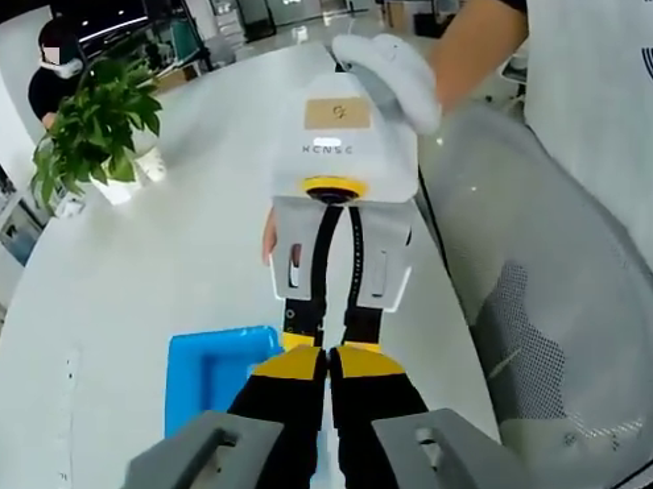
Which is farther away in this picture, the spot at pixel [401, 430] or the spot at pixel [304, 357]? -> The spot at pixel [304, 357]
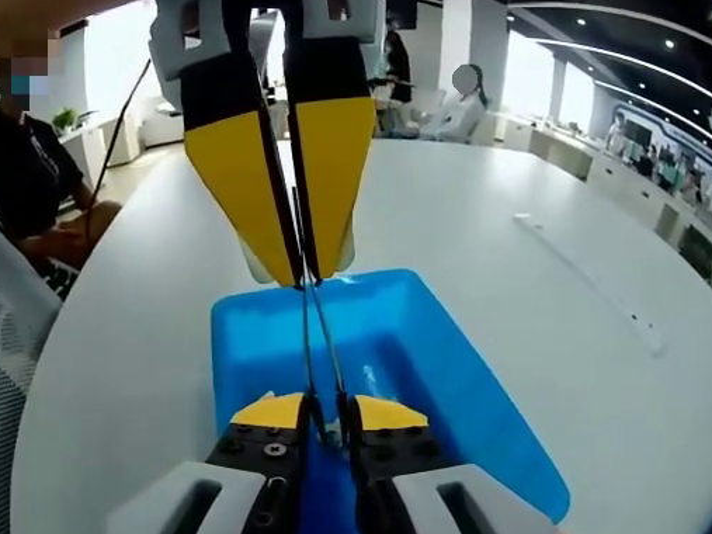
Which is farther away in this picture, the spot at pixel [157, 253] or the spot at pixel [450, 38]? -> The spot at pixel [450, 38]
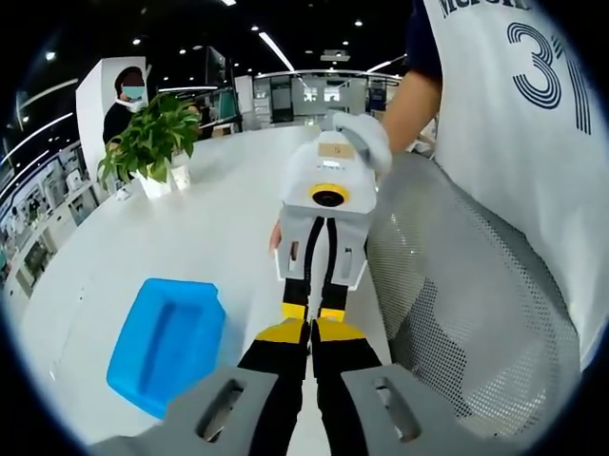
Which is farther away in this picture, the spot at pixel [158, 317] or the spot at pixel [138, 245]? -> The spot at pixel [138, 245]
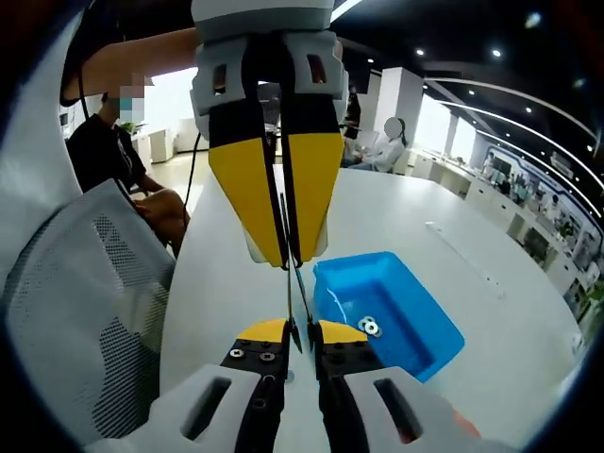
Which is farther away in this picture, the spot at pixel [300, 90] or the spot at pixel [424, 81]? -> The spot at pixel [424, 81]
